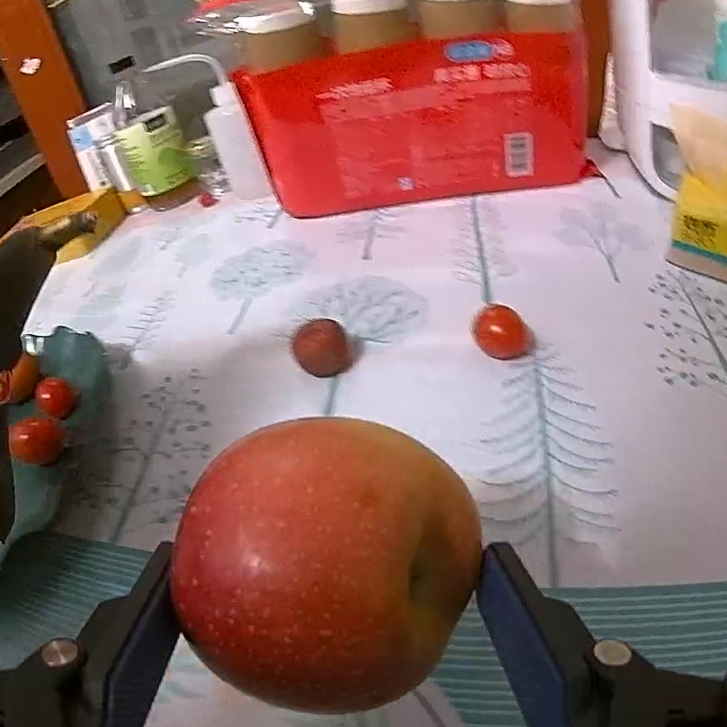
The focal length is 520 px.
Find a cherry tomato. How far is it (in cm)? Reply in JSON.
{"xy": [501, 330], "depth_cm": 25.4}
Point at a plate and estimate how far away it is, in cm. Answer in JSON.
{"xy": [27, 494], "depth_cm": 27.4}
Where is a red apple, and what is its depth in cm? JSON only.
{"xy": [324, 561], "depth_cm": 8.9}
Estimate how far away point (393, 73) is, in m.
0.320
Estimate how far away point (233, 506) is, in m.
0.096
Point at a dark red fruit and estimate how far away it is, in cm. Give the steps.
Location: (321, 347)
Edges: (304, 322), (340, 374)
Size in pixels = √((340 - 304)² + (374 - 322)²) = 63 px
Actual size ≈ 3.4 cm
Distance from the camera = focal length · actual size / size in pixels = 520 · 3.4 / 63 = 28.1 cm
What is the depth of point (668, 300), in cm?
26.8
